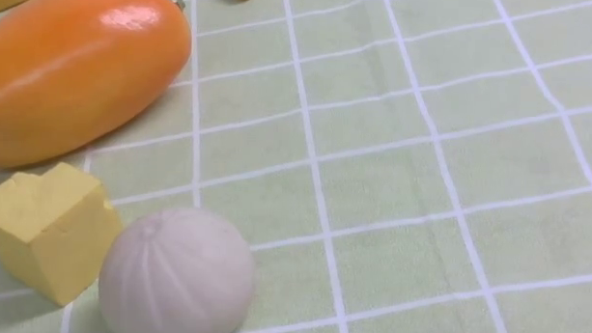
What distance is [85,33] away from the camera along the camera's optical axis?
364 mm

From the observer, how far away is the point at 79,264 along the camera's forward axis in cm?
31.2

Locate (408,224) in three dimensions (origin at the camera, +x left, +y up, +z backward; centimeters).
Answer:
(-4.1, -2.1, -31.7)

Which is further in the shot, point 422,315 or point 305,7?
point 305,7

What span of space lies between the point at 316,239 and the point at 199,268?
0.206ft

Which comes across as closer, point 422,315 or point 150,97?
point 422,315

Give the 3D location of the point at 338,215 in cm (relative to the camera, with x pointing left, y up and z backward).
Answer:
(-1.6, -1.8, -32.6)

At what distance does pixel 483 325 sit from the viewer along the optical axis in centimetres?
27.8

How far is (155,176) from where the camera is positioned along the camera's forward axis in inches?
14.31

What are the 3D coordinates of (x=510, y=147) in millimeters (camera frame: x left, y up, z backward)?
(-82, 7, -341)

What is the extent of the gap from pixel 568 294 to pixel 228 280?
0.11 m

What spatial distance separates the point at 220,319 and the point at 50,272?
0.228 feet

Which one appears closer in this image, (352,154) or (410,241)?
(410,241)

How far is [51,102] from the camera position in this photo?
0.36 m

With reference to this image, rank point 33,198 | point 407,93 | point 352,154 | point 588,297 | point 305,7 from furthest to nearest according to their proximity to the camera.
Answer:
point 305,7
point 407,93
point 352,154
point 33,198
point 588,297

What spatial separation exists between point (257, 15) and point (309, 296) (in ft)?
0.64

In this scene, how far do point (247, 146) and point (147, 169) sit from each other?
0.143 ft

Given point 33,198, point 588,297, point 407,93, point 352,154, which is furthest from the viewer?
point 407,93

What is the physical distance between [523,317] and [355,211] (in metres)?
0.08

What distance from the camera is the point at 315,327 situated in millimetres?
287

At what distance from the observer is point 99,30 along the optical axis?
0.37 metres

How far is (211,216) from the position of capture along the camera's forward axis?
0.29m

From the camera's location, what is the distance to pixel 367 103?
14.85 inches
